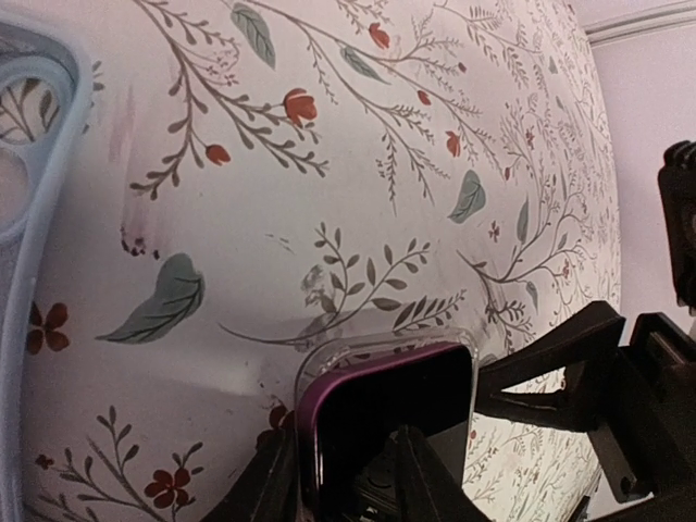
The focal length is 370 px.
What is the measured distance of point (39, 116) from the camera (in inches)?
2.25

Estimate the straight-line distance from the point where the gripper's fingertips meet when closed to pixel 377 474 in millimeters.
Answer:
16

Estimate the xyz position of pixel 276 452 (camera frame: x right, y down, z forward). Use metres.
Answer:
(-0.016, 0.046, 0.077)

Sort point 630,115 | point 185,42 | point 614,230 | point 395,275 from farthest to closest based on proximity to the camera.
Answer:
point 630,115, point 614,230, point 395,275, point 185,42

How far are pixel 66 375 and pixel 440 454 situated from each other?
11.6 centimetres

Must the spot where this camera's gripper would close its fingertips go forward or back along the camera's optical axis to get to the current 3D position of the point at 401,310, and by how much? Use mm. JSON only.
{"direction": "forward", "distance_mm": 33}

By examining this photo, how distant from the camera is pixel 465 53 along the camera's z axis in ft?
0.539

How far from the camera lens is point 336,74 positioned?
4.35 inches

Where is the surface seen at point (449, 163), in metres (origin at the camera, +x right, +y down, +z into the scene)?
(0.044, -0.038, 0.148)

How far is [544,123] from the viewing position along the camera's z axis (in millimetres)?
233

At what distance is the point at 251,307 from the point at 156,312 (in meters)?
0.025

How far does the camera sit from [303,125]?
0.336 feet

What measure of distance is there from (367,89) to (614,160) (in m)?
0.554

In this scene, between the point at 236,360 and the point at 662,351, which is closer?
the point at 236,360

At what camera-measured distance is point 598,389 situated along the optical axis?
14.0cm

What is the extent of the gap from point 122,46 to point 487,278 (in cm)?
16.7

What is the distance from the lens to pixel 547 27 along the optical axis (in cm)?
28.0

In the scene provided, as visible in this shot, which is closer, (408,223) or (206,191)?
(206,191)

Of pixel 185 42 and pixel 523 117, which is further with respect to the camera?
pixel 523 117

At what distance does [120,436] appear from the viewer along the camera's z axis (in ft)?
0.222

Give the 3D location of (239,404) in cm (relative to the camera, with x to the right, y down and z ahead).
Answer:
(-2.7, 3.8, 8.8)

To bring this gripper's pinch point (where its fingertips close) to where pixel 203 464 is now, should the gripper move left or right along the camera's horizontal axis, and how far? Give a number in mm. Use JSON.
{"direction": "left", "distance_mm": 36}

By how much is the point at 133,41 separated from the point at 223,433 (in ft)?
0.332

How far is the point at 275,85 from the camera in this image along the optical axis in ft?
0.317

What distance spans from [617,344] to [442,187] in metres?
0.106

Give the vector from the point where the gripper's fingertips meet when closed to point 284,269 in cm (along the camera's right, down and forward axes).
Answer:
(-1.6, -4.8, 0.4)

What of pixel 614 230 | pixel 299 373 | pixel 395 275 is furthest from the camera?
pixel 614 230
